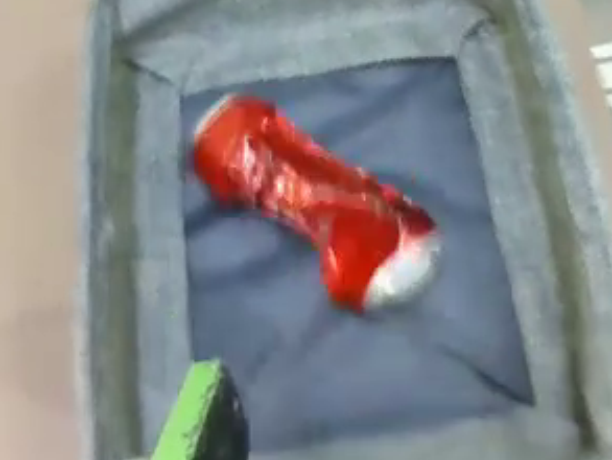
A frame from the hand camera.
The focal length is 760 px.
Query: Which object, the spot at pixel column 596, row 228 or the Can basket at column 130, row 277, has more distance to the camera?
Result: Can basket at column 130, row 277
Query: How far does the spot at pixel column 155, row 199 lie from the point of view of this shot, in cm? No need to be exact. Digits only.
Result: 39
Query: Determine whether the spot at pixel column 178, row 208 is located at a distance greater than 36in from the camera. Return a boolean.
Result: false
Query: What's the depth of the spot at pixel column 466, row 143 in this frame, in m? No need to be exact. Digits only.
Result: 0.39
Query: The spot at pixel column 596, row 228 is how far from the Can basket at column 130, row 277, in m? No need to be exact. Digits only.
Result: 0.22
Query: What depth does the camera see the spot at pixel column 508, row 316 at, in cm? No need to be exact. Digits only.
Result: 36
